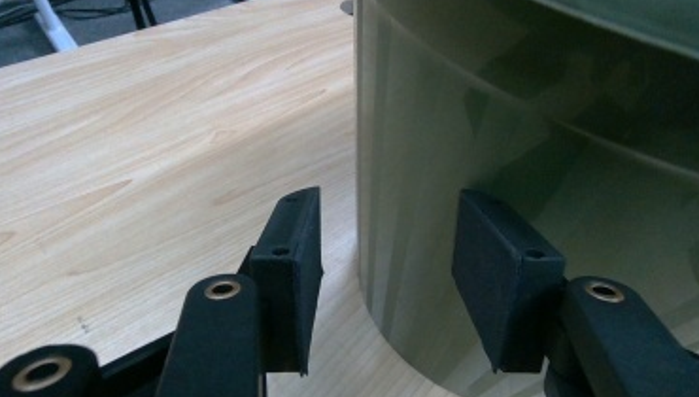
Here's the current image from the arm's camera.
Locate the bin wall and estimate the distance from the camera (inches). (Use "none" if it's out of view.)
(x=563, y=125), 3.5in
